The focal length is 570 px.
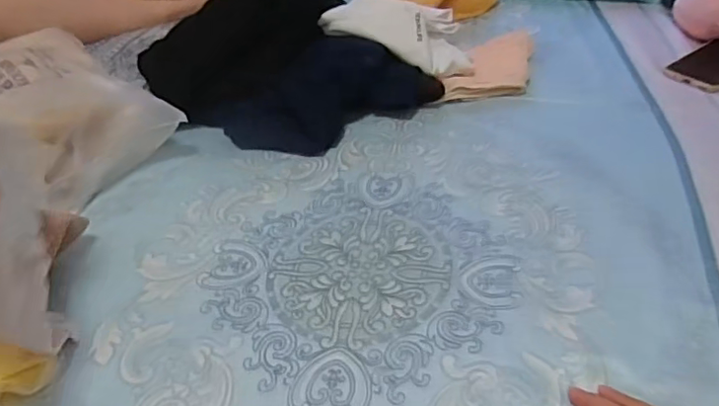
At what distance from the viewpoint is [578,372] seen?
0.45 meters

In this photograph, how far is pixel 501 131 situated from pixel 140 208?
0.41 meters

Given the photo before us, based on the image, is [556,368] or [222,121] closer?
[556,368]

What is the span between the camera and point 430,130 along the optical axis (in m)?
0.67

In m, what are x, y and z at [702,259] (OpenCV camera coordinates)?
(0.316, 0.051, 0.511)

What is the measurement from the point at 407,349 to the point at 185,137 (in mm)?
393

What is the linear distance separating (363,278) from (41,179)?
1.170 feet

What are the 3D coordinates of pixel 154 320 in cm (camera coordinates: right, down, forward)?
(-17.8, 10.2, 50.4)

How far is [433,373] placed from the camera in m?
0.45

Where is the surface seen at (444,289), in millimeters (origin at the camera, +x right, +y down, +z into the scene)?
(76, 77, 506)

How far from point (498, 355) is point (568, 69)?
0.44 metres

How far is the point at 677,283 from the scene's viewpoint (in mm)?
489

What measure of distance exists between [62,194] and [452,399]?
45.0cm

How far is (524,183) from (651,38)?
1.320ft

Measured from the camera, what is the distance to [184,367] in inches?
18.29

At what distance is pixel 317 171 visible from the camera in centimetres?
63.2

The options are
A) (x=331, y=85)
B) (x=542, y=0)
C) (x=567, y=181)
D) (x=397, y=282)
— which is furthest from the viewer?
(x=542, y=0)

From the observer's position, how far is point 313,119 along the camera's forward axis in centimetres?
67.1

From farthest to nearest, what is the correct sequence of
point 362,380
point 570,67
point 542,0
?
point 542,0 → point 570,67 → point 362,380

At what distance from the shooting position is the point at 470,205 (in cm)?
57.4

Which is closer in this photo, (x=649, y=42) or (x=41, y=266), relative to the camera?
(x=41, y=266)

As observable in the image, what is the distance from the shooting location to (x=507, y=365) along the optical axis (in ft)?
1.48

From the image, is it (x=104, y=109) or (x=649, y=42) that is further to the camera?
(x=649, y=42)
